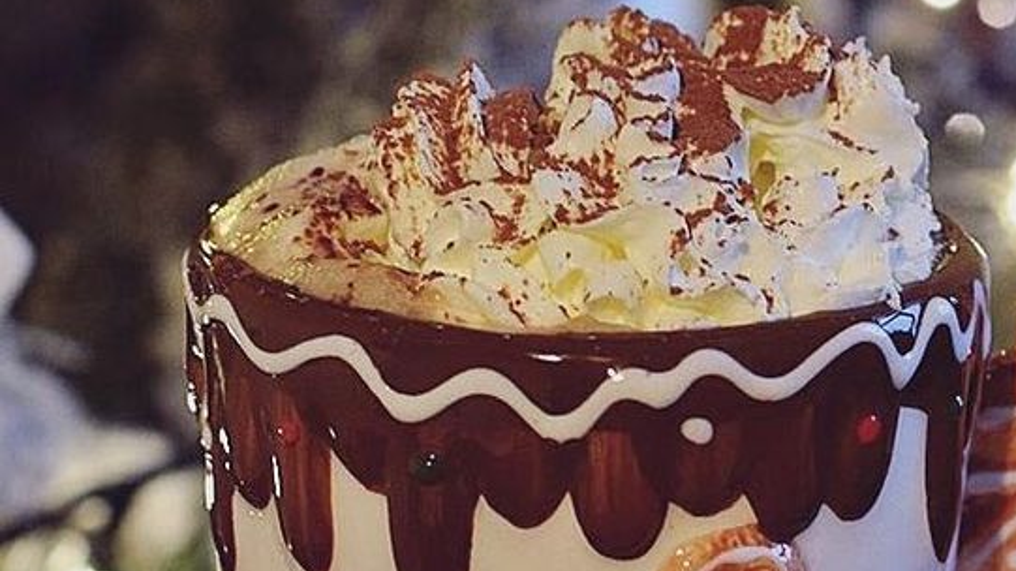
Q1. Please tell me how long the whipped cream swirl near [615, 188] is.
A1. 8.8 cm

